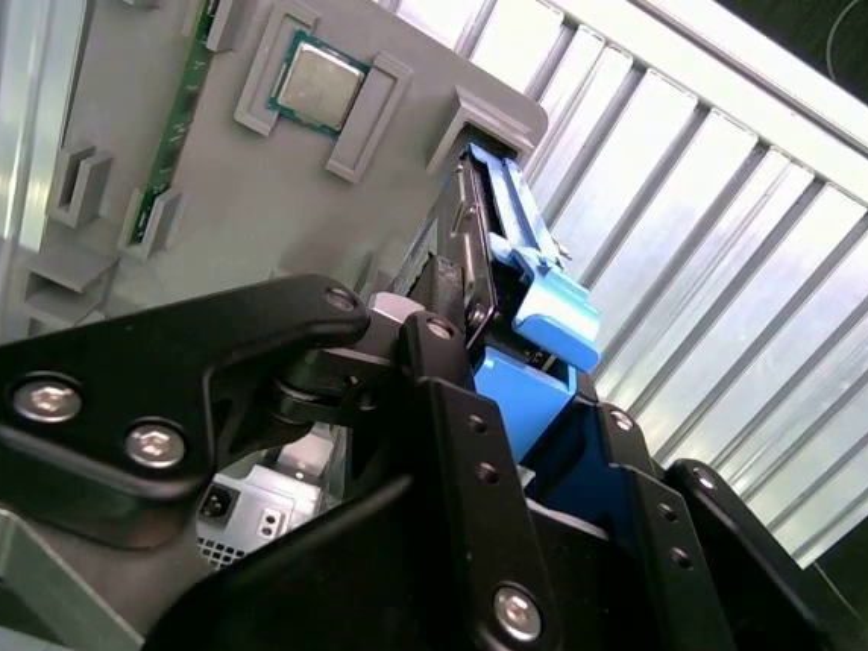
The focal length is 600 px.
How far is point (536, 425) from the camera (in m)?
0.132
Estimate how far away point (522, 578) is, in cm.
6.9
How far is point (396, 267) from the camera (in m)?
0.333
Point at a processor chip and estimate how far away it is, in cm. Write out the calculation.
Pixel: (317, 87)
Edges: (301, 122), (333, 48)
Size in the image = √((333 − 301)² + (122 − 48)²) = 81 px
Real size ≈ 3.6 cm
Distance from the camera = focal length × real size ÷ size in the image = 600 × 3.6 ÷ 81 = 26.7 cm
